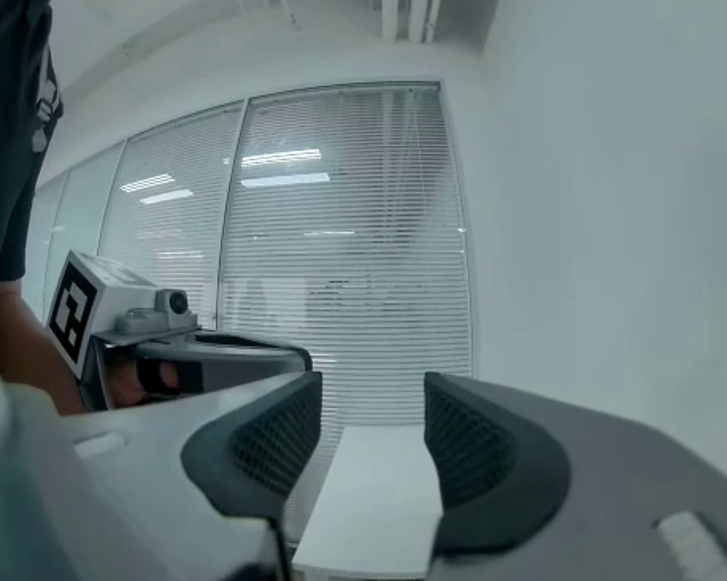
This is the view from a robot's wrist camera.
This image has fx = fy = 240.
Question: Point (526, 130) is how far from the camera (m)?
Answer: 0.857 meters

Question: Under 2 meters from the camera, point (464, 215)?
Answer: yes

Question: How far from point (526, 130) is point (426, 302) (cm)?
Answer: 96.7 centimeters

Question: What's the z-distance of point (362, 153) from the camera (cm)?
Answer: 108.7 centimeters

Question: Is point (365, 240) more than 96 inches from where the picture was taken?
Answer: no

